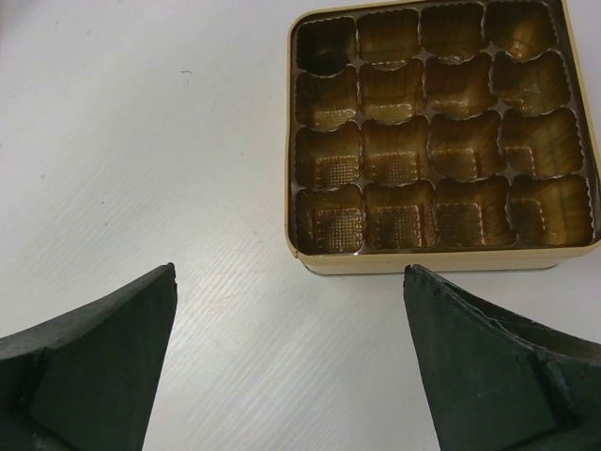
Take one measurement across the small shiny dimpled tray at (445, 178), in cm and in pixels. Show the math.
Physical size ≈ 17.8 cm
Edges: (288, 139), (591, 131)
Apparent size = √((591 − 288)² + (139 − 131)²) = 303 px
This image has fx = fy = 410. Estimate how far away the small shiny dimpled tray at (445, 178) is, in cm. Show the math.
Distance from the camera = focal length × physical size ÷ apparent size = 410 × 17.8 ÷ 303 = 24.1 cm
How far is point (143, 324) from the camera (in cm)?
11.5
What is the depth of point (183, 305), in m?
0.305
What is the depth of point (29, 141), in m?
0.375
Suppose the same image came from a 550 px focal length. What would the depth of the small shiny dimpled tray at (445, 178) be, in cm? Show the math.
Distance from the camera = focal length × physical size ÷ apparent size = 550 × 17.8 ÷ 303 = 32.3 cm
